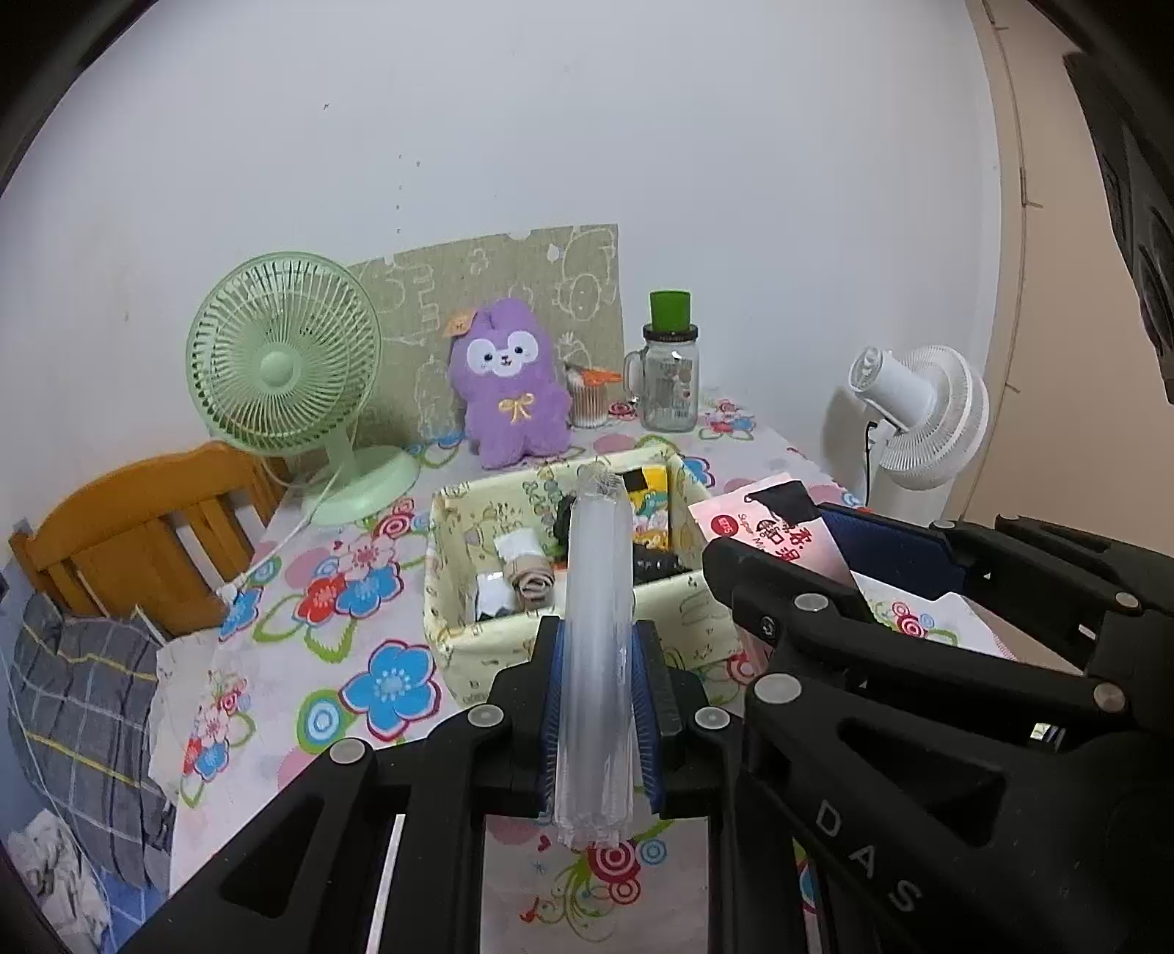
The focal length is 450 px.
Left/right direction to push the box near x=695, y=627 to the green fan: left.
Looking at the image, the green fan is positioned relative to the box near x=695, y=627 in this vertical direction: up.
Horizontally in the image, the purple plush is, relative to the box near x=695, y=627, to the left.
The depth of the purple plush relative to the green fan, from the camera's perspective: farther.
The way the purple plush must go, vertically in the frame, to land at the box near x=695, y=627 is down.
